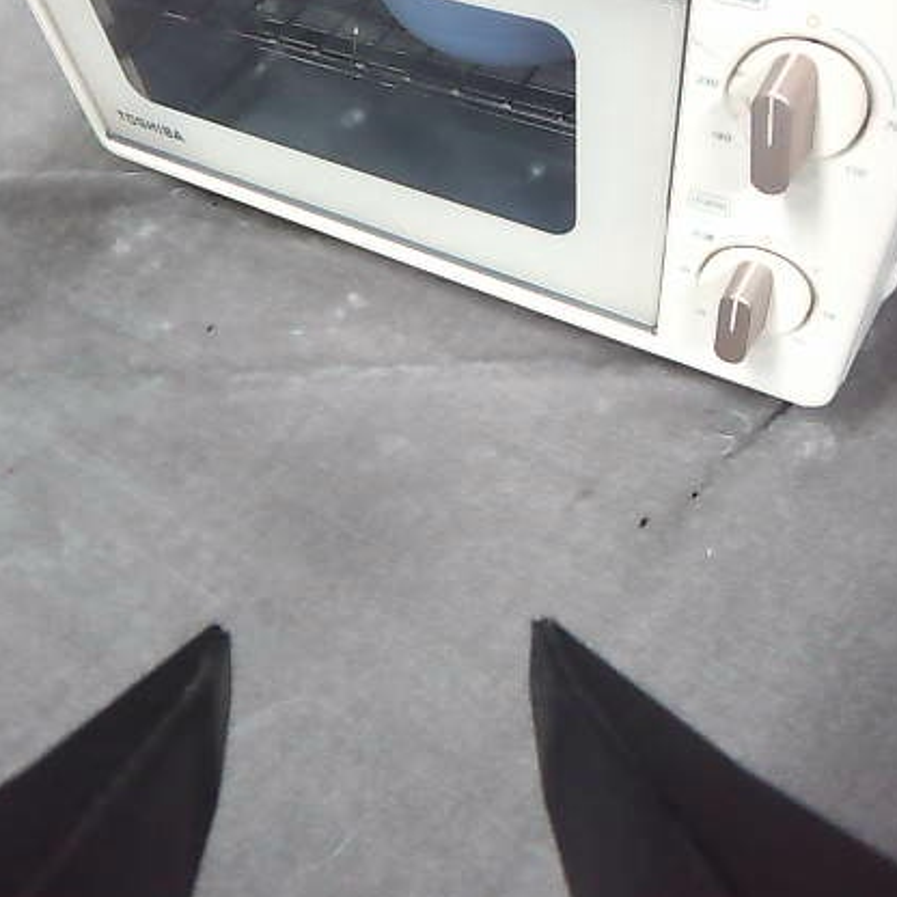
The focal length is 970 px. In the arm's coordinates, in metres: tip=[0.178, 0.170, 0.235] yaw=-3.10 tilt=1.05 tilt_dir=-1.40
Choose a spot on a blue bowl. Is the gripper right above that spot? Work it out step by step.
Blue bowl: at (475, 37)
Spot straight below the gripper: below the picture
Offset right in the picture ≈ 0.018 m
Offset up in the picture ≈ 0.235 m
Picture right, in the arm's axes = (cos(yaw), sin(yaw)) = (cos(-3.10), sin(-3.10)) = (-0.999, -0.042)
Picture up, in the arm's axes = (-sin(yaw), cos(yaw)) = (0.042, -0.999)
Move = offset right × picture right + offset up × picture up = 0.018 × (-0.999, -0.042) + 0.235 × (0.042, -0.999) = (-0.008, -0.236) m
Goal = tip + move = (0.178, 0.170) + (-0.008, -0.236) = (0.170, -0.066) m
Length of the move = √((-0.008)² + (-0.236)²) = 0.236 m
Lined up (within 0.02 m)? 0.236 ≥ 0.02, so no
